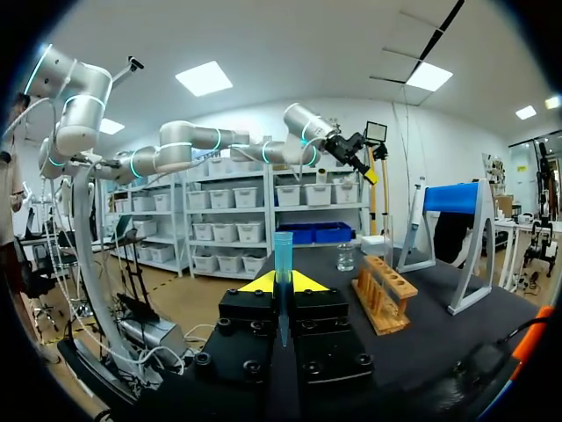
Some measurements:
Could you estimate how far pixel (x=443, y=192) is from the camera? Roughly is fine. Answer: 14 in.
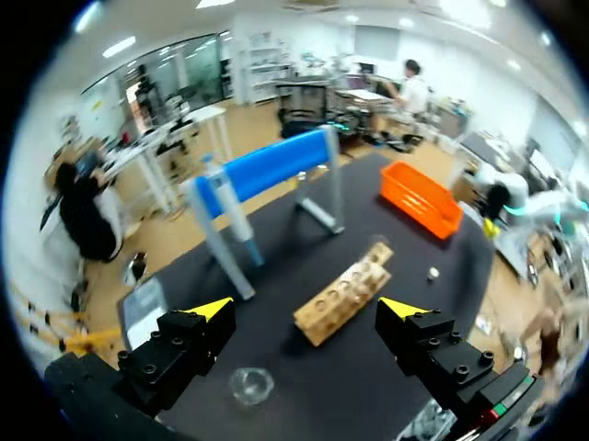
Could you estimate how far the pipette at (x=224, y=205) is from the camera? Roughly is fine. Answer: 10 in.
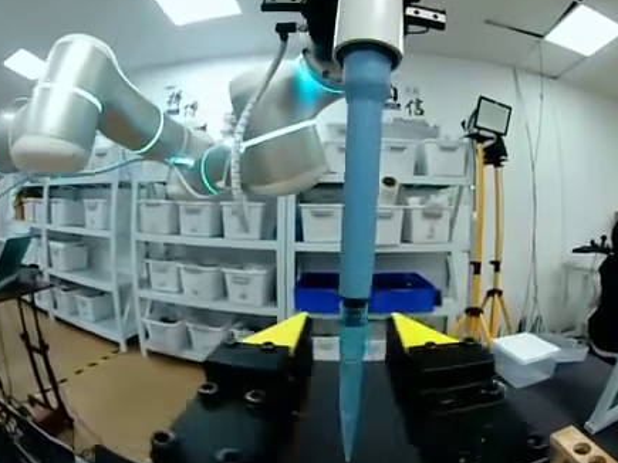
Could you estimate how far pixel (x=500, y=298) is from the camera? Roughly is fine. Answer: 67 in.
